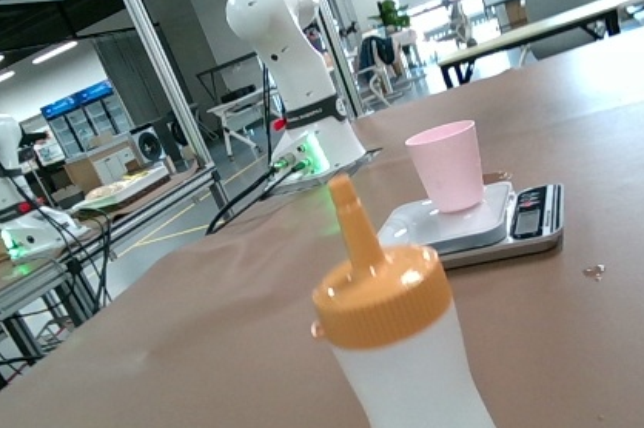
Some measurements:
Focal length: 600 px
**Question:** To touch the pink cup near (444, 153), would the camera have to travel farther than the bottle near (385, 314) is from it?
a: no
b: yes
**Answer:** b

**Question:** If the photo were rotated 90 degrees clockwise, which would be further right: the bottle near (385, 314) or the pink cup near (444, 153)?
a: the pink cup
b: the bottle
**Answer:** a

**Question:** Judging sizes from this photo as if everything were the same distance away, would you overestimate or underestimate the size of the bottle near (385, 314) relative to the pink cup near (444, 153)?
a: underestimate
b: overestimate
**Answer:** b

